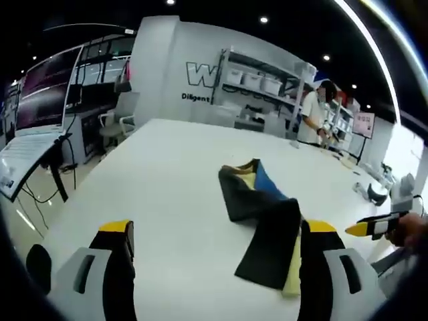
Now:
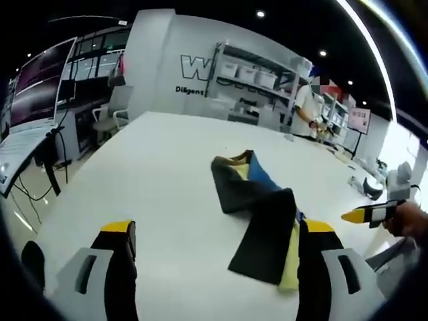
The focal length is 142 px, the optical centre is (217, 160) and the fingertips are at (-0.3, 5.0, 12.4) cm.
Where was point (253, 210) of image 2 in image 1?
[259, 218]
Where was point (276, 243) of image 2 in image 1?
[281, 251]
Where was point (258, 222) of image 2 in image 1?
[264, 231]
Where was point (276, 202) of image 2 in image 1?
[282, 212]
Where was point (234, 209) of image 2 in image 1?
[241, 217]
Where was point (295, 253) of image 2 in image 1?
[298, 257]
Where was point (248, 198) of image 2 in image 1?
[254, 207]
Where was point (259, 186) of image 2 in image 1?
[266, 196]
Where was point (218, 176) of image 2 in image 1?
[225, 185]
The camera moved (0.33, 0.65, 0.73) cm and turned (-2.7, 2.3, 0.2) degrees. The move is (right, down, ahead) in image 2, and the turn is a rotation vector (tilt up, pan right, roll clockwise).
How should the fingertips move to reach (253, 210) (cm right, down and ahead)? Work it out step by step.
Same point in image 1: (259, 218)
Lens distortion: small
Corrected for the turn = (259, 218) rotated by (2.7, -2.3, -0.2) degrees = (252, 210)
Parallax in x = 252 − 253 = -1 px, too small to triangulate
Estimated depth ≈ 27.1 cm
Right of the camera ≈ 7.3 cm
Down from the camera ≈ 10.4 cm
Offset = (right, down, depth) − fingertips = (7.3, 10.4, 27.1) − (-0.3, 5.0, 12.4) = (7.6, 5.4, 14.7) cm
Would the fingertips close on that exact spot? no
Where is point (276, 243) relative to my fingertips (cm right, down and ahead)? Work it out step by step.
Same point in image 1: (281, 251)
Lens distortion: too large to triangulate
Estimated depth ≈ 20.9 cm
Right of the camera ≈ 10.7 cm
Down from the camera ≈ 15.0 cm
Offset = (right, down, depth) − fingertips = (10.7, 15.0, 20.9) − (-0.3, 5.0, 12.4) = (11.0, 10.0, 8.5) cm
Would the fingertips close on that exact spot? no
